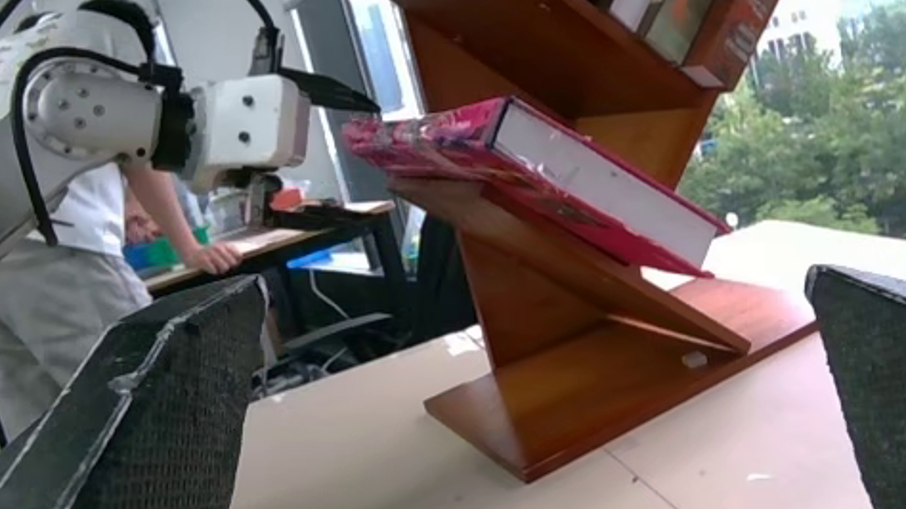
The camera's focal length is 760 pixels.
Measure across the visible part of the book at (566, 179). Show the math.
Actual size ≈ 16.9 cm
Edges: (411, 120), (715, 236)
Size in the image = √((715 - 411)² + (236 - 120)²) = 325 px
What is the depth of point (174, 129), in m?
0.405
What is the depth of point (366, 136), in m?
0.472
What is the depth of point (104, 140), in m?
0.394
